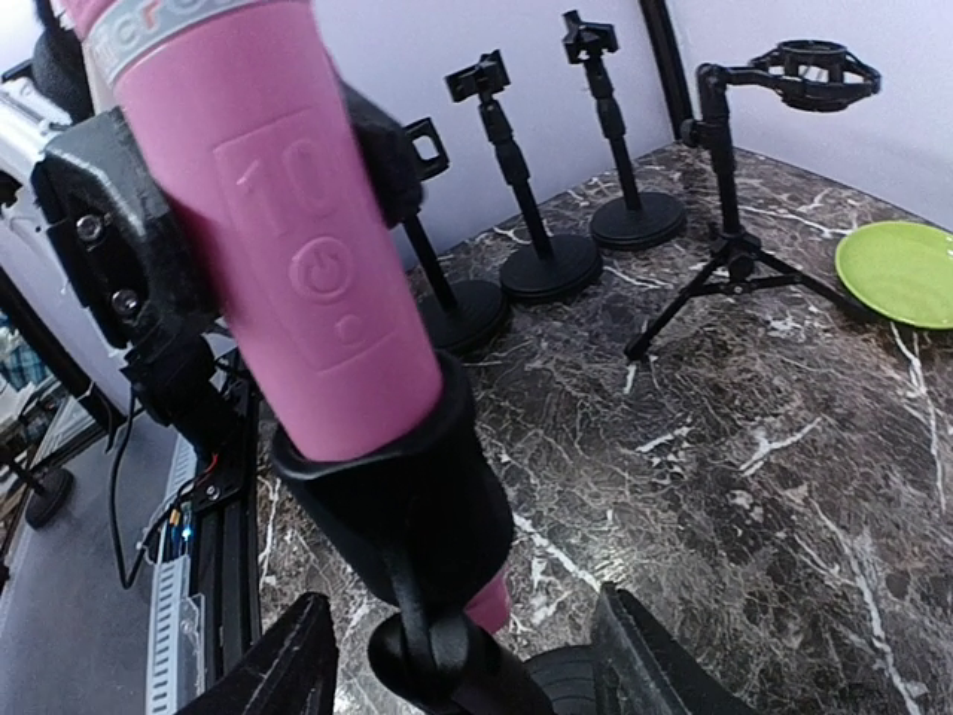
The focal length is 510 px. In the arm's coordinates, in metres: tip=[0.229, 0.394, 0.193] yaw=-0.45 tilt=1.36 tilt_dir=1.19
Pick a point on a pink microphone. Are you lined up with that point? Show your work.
Pink microphone: pixel (227, 90)
Spot straight below the gripper: (464, 617)
Error right in the image ≈ 0.002 m
Error up in the image ≈ 0.023 m
Image right, in the arm's axes = (cos(yaw), sin(yaw)) = (cos(-0.45), sin(-0.45)) = (0.900, -0.435)
Image up, in the arm's axes = (-sin(yaw), cos(yaw)) = (0.435, 0.900)
Move = error right · image right + error up · image up = 0.002 · (0.900, -0.435) + 0.023 · (0.435, 0.900) = (0.012, 0.020) m
Goal = tip + move = (0.229, 0.394) + (0.012, 0.020) = (0.241, 0.414) m
Distance to move = √(0.012² + 0.020²) = 0.023 m
Lined up (within 0.02 m)? 0.023 ≥ 0.02, so no
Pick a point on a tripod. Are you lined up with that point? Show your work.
Tripod: pixel (822, 93)
Spot straight below the gripper: (464, 617)
Error right in the image ≈ 0.239 m
Error up in the image ≈ 0.244 m
Image right, in the arm's axes = (cos(yaw), sin(yaw)) = (cos(-0.45), sin(-0.45)) = (0.900, -0.435)
Image up, in the arm's axes = (-sin(yaw), cos(yaw)) = (0.435, 0.900)
Move = error right · image right + error up · image up = 0.239 · (0.900, -0.435) + 0.244 · (0.435, 0.900) = (0.321, 0.116) m
Goal = tip + move = (0.229, 0.394) + (0.321, 0.116) = (0.550, 0.510) m
Distance to move = √(0.321² + 0.116²) = 0.341 m
Lined up (within 0.02 m)? 0.341 ≥ 0.02, so no
